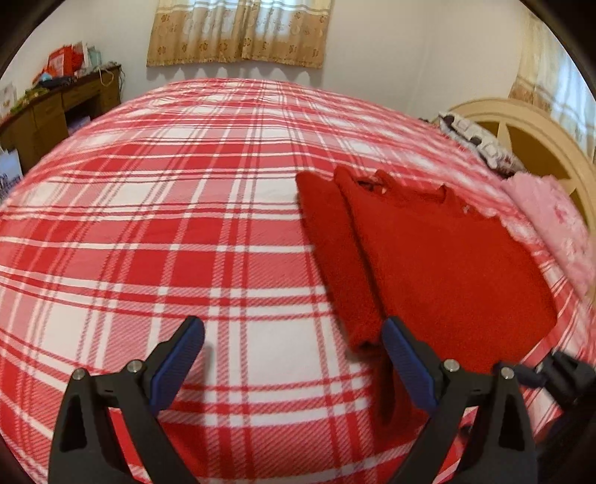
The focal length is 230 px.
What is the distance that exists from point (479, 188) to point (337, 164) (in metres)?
0.474

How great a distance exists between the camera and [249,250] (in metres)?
0.179

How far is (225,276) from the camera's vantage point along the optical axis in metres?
0.159

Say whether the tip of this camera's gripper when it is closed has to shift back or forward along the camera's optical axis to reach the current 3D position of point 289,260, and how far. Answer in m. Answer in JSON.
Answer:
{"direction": "forward", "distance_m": 0.048}

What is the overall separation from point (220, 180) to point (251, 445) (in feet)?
0.800

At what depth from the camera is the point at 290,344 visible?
13.4 cm

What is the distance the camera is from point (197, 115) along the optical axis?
386 mm

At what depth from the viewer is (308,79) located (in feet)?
5.074

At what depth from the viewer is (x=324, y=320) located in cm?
14.8

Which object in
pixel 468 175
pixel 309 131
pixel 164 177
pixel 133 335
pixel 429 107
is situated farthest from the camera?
pixel 429 107

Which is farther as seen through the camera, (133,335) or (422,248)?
(422,248)

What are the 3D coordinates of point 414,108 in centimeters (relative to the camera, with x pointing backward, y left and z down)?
(-163.0, -119.6, -140.3)

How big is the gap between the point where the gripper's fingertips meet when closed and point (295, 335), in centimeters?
1.9

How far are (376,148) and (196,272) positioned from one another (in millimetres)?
415

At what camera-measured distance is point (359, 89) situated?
1612mm

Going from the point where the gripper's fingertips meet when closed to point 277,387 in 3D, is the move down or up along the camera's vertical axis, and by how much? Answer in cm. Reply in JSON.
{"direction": "down", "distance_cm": 4.2}

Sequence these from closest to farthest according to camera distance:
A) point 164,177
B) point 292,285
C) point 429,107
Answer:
point 292,285, point 164,177, point 429,107

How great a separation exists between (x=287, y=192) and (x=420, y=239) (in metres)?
0.145

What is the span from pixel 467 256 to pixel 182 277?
283 millimetres

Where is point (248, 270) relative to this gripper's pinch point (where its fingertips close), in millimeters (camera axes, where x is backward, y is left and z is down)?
(-35, 31, -22)

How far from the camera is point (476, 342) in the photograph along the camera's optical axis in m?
0.130

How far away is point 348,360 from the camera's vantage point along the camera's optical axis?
0.429 feet

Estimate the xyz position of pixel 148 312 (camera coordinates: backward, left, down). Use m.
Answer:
(-0.128, 0.095, 0.039)

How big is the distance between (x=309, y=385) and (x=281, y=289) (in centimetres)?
6.9

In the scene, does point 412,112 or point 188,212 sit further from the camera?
point 412,112

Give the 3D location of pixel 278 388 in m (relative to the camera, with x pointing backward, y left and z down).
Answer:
(-0.115, 0.007, 0.077)

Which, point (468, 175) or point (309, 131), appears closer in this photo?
point (309, 131)
